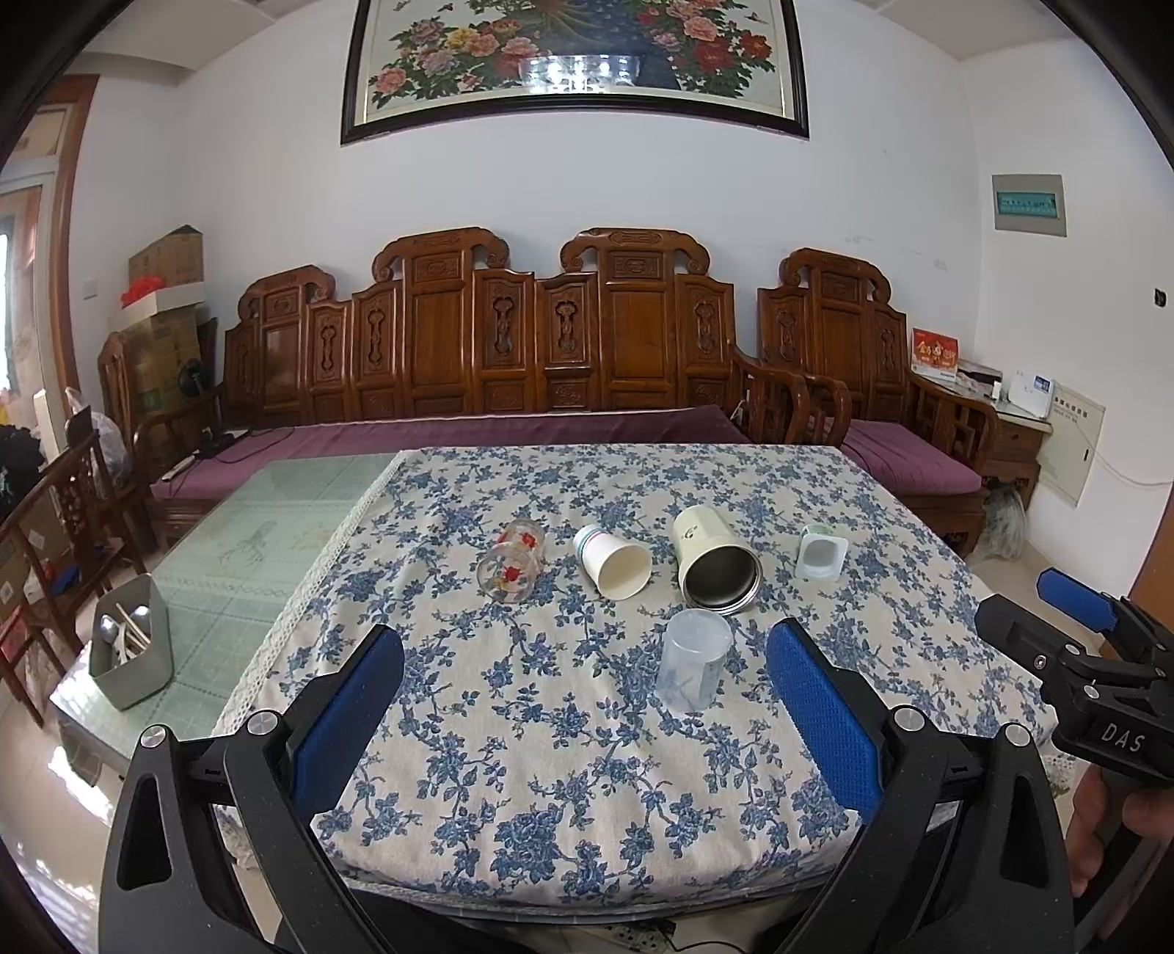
If the small white yogurt pot near (820, 552) were pushed directly away from the centre of the photo, which way would it move in the image, left or right? Answer: Right.
Could the gripper sweep through the whole right half of the photo and hit the small white yogurt pot near (820, 552)? Answer: Yes.
Would it be incorrect to say the white paper cup near (613, 562) sits farther from the lens than the translucent plastic cup near (692, 659)? Answer: No.
Does the white paper cup near (613, 562) fail to be nearer the camera than the translucent plastic cup near (692, 659)? Answer: Yes.
